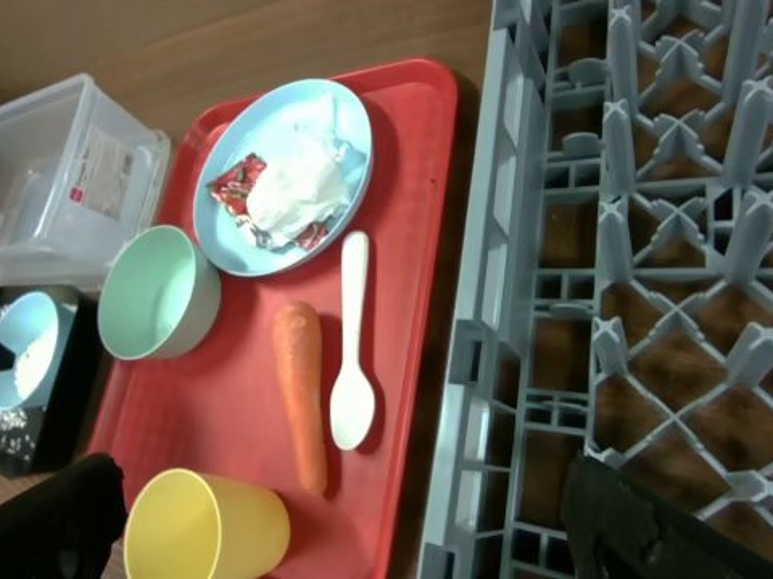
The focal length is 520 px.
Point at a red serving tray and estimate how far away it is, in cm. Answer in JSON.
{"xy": [190, 412], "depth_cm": 43.0}
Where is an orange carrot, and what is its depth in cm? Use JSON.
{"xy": [298, 327], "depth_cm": 36.2}
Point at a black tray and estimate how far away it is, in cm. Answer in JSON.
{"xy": [29, 449], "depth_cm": 52.0}
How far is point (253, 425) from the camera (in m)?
0.39
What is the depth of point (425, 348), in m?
0.34
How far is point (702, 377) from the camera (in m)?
0.26
